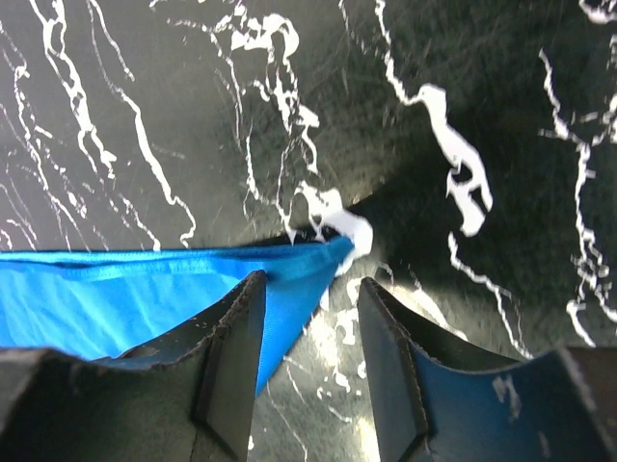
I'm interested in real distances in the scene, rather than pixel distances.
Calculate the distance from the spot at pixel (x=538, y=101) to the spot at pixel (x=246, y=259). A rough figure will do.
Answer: 132 mm
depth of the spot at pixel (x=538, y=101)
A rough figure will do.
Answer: 109 mm
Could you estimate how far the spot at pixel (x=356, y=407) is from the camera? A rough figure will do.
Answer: 187 mm
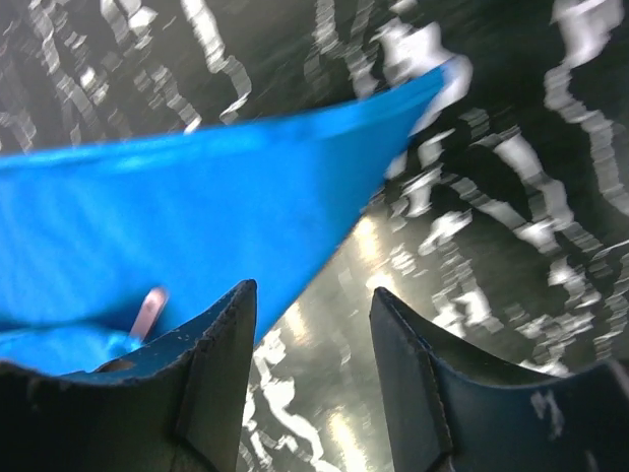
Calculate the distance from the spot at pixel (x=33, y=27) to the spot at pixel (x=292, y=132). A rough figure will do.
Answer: 185 mm
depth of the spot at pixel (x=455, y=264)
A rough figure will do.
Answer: 173 mm
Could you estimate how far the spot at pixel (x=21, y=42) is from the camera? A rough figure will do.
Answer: 246 mm
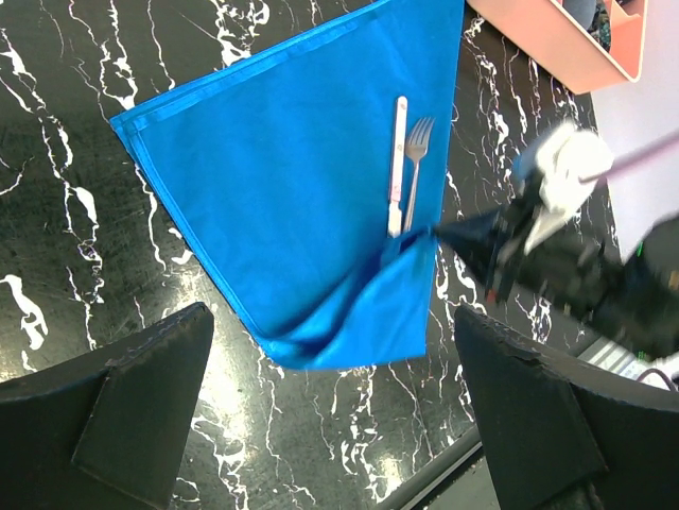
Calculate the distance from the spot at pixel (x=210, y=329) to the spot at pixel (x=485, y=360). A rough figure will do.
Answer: 92 mm
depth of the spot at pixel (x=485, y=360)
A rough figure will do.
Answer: 121 mm
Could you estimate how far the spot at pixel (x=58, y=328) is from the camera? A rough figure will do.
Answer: 286 mm
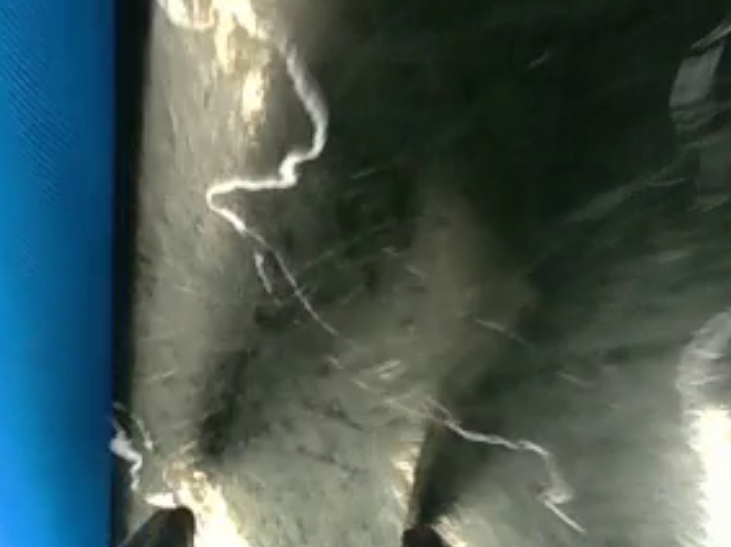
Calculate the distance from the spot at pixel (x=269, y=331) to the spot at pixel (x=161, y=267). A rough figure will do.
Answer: 16 mm
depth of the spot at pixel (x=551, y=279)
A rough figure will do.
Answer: 117 mm
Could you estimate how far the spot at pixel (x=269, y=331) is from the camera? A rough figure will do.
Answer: 129 mm
